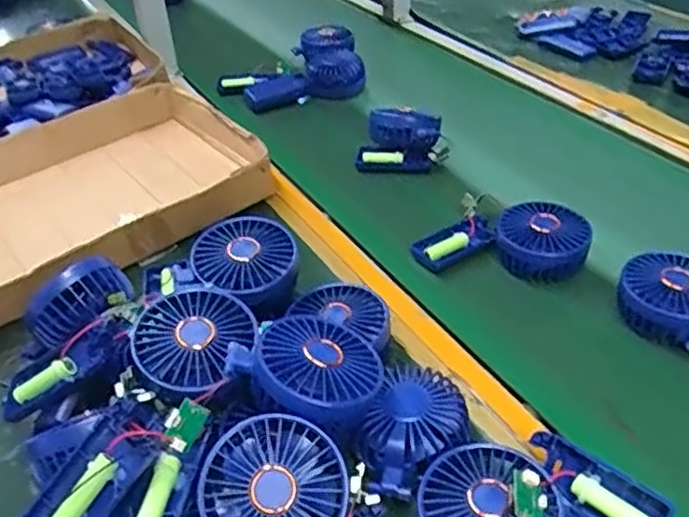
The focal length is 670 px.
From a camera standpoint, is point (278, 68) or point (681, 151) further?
point (278, 68)

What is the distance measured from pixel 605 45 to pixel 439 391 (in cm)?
84.8

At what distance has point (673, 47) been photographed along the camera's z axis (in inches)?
42.85

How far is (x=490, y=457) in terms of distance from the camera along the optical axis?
0.437 meters

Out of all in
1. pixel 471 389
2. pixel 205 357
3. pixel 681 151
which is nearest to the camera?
pixel 205 357

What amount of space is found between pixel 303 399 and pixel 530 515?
150 mm

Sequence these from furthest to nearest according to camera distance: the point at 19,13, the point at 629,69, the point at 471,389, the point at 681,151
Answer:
1. the point at 19,13
2. the point at 629,69
3. the point at 681,151
4. the point at 471,389

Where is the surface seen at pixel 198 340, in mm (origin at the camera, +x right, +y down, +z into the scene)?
(-103, 58, 470)

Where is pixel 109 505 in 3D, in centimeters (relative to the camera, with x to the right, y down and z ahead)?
(-14.3, 15.0, 40.4)

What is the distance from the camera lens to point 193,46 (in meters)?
1.391

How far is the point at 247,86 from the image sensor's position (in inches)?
39.84

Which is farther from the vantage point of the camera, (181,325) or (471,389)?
(471,389)

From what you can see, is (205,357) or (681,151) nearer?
(205,357)

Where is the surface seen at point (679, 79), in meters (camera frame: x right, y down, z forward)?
(0.498, -0.266, 0.989)

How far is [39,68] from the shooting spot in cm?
108.0

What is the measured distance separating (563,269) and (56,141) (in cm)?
64.8

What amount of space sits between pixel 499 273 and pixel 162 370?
0.340 m

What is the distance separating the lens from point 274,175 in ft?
2.461

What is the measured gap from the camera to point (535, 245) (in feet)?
2.076

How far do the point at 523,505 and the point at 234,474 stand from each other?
0.563ft

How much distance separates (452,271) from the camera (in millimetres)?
660

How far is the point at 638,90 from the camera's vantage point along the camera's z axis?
3.303 ft

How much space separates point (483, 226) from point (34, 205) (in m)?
0.568
